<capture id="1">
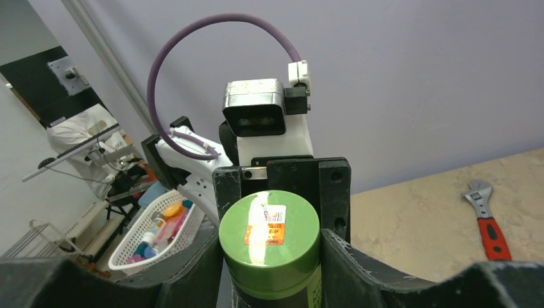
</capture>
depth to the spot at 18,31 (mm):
2044
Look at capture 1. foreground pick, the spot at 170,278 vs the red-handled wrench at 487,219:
spot at 170,278
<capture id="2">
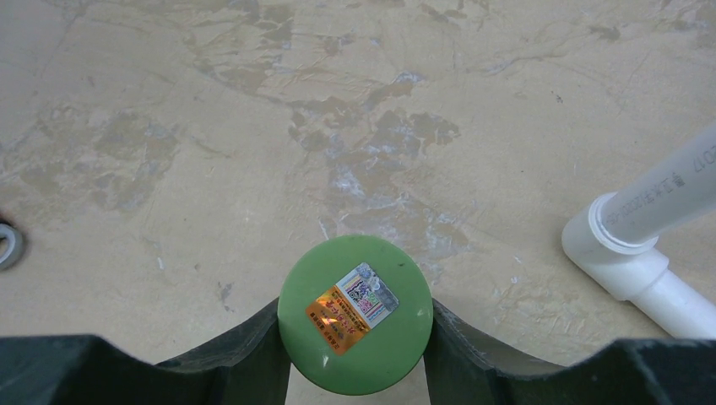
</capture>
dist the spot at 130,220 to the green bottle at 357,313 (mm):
223
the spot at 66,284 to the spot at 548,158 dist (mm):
343
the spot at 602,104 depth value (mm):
264
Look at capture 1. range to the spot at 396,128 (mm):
706
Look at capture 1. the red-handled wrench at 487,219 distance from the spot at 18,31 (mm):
2964
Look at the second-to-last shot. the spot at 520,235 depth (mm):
520
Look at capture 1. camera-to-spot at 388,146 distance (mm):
734
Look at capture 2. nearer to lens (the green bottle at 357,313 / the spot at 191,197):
green bottle at 357,313
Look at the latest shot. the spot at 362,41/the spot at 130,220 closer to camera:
spot at 130,220
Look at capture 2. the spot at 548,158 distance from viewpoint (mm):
251
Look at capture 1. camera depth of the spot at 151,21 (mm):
640
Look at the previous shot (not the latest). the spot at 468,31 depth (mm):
577
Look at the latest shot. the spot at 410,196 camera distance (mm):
250
